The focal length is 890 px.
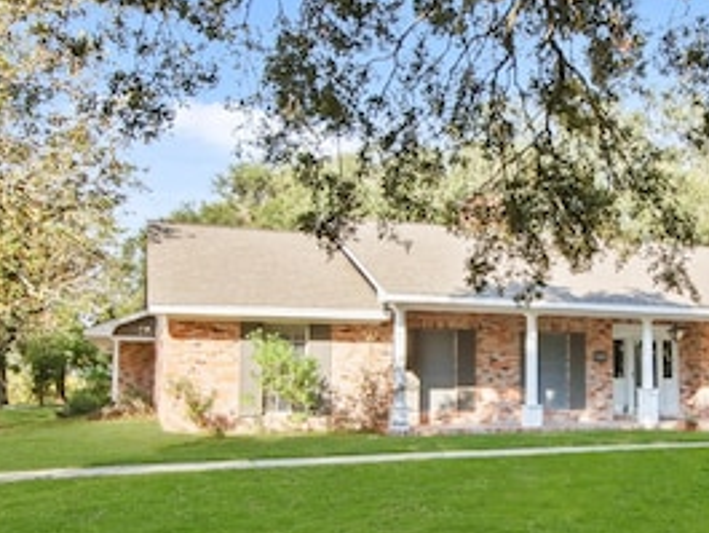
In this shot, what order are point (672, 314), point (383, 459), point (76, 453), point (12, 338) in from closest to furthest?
point (383, 459), point (76, 453), point (672, 314), point (12, 338)

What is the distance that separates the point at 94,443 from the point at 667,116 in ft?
36.8

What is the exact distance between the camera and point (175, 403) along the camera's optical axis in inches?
691

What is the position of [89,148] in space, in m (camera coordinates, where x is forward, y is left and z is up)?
(21.45, 5.67, 2.48)

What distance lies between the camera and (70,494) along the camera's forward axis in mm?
9654

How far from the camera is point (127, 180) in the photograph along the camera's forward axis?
22.4m

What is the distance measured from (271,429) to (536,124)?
10581mm

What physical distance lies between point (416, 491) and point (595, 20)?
15.9 ft

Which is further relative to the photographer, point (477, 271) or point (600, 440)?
point (600, 440)

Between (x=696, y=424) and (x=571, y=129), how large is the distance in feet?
40.7

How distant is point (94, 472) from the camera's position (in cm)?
1119

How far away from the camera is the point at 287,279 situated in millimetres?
19120

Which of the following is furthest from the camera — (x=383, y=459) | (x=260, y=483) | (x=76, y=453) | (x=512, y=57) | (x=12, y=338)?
(x=12, y=338)

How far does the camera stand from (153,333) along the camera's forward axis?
76.1ft

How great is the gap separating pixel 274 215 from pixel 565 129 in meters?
31.7

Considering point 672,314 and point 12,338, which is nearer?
point 672,314

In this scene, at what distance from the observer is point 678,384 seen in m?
19.9

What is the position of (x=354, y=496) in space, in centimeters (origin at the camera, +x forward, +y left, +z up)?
(887, -1, -231)

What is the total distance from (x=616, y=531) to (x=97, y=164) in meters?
17.1

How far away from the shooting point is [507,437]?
14075 mm

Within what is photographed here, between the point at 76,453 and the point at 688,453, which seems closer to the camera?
the point at 688,453

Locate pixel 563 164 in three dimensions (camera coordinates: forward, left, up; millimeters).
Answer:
(8543, -2025, 976)

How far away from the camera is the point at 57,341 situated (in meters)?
34.2
